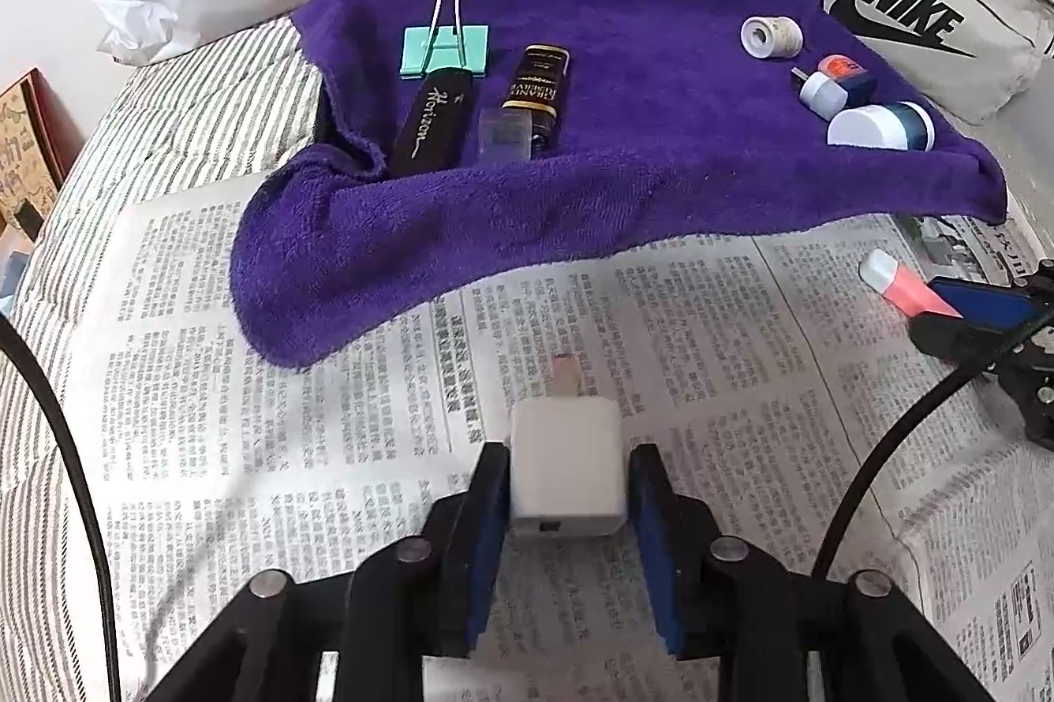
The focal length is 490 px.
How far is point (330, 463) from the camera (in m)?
0.12
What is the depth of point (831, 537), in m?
0.12
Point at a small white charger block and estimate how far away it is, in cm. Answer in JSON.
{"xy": [569, 486], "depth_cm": 10.2}
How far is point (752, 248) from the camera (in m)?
0.18
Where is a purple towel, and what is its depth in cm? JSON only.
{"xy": [666, 76], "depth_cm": 22.6}
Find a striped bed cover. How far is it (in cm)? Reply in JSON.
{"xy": [228, 109], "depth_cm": 19.5}
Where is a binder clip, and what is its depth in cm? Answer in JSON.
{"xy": [456, 45], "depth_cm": 19.9}
